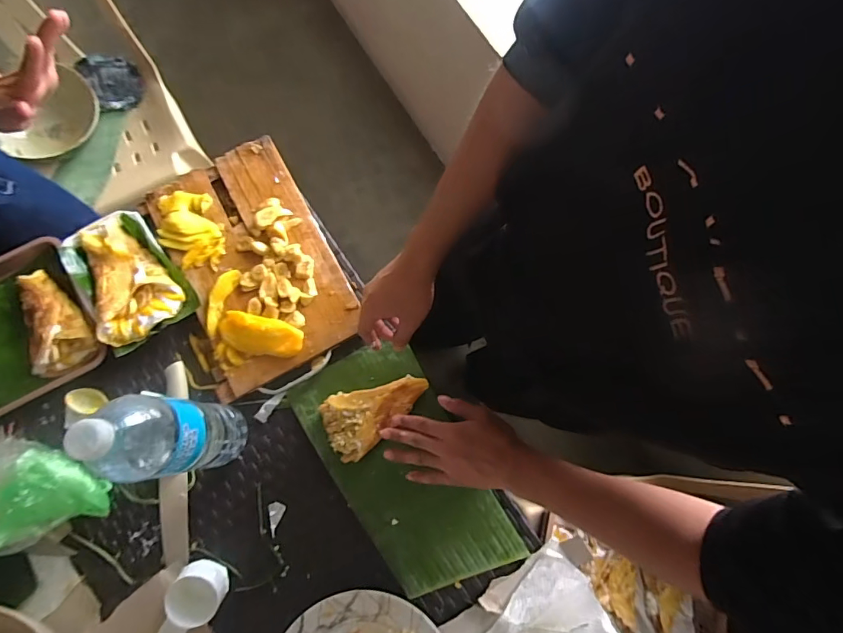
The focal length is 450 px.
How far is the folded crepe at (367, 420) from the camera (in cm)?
59.5
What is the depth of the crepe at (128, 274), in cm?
62.5
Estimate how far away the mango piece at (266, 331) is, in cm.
60.9
